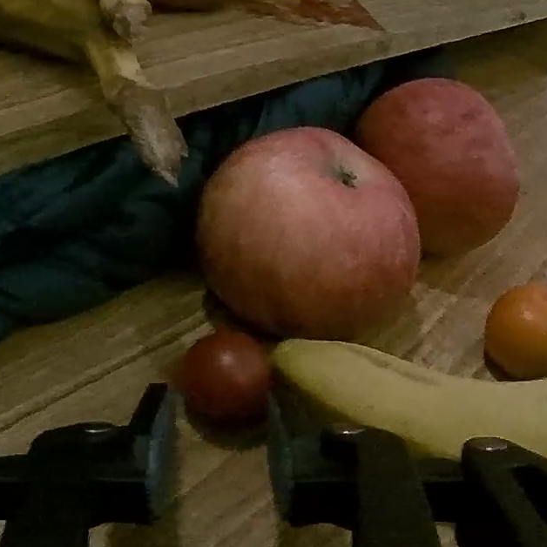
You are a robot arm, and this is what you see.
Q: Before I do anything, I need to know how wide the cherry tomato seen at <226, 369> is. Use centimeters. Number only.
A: 2.4
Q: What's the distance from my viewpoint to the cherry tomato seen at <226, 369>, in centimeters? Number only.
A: 16.2
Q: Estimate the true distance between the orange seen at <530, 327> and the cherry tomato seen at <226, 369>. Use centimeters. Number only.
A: 9.6
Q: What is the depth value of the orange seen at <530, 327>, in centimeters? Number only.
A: 18.2
